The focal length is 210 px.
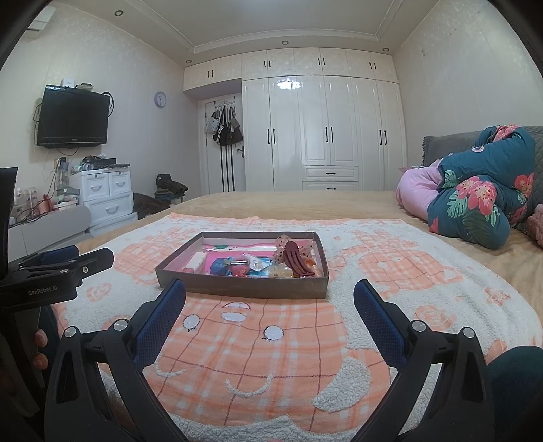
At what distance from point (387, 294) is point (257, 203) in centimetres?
103.5

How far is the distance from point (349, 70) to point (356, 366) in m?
3.323

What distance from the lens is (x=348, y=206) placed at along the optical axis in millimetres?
1034

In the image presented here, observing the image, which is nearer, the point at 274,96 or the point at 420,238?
the point at 420,238

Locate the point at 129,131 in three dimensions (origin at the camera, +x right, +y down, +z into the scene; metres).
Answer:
(-1.562, -1.030, 1.768)

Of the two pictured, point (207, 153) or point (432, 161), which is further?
point (207, 153)

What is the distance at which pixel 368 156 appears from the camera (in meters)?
2.550

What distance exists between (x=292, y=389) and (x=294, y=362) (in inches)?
1.38

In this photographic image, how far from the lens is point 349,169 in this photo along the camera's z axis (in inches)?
104.01

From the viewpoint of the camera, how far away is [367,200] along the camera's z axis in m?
1.225

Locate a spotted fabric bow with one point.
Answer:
[282,248]

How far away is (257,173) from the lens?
2.865m

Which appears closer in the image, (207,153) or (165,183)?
(165,183)

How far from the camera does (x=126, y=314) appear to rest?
0.241m

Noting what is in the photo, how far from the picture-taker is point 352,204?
112.8 cm

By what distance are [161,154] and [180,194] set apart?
64.6 cm

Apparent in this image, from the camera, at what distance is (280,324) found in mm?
250

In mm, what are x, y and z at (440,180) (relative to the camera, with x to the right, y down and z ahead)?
(732, -187, 656)
